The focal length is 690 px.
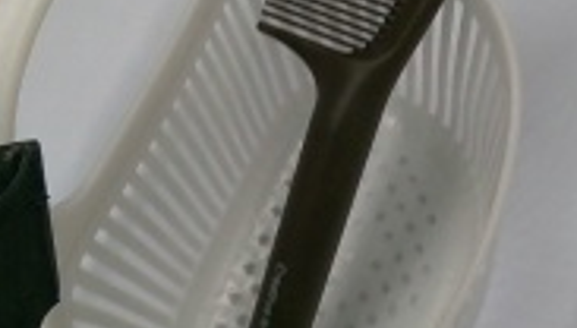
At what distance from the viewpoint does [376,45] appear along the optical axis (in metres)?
0.17

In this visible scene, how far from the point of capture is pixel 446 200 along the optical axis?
241 mm

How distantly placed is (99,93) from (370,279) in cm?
14.2

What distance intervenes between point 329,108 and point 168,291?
0.303 feet

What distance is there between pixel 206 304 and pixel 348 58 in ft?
0.36

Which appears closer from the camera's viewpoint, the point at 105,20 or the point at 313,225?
the point at 313,225

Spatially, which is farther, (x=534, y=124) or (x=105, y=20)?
(x=105, y=20)

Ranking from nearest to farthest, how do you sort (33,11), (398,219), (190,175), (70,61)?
1. (33,11)
2. (190,175)
3. (398,219)
4. (70,61)

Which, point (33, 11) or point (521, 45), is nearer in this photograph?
point (33, 11)

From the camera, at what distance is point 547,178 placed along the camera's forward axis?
0.24m

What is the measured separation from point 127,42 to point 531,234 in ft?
0.61

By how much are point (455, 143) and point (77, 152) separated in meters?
0.15

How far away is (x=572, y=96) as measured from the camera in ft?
0.83

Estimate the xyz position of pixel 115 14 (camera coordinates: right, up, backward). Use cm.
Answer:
(-7.6, 6.7, -31.1)

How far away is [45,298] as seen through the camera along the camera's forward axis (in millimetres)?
93

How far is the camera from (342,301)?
0.772 feet

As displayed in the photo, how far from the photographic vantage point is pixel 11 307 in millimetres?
85

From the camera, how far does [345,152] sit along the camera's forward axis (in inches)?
6.85

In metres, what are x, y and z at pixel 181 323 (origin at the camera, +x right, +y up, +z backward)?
(-0.036, -0.054, -0.234)

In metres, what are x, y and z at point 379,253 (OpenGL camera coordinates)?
(0.032, -0.032, -0.239)

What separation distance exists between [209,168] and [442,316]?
0.295 feet

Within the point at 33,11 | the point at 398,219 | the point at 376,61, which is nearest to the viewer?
the point at 33,11

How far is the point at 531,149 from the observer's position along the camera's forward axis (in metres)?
0.25
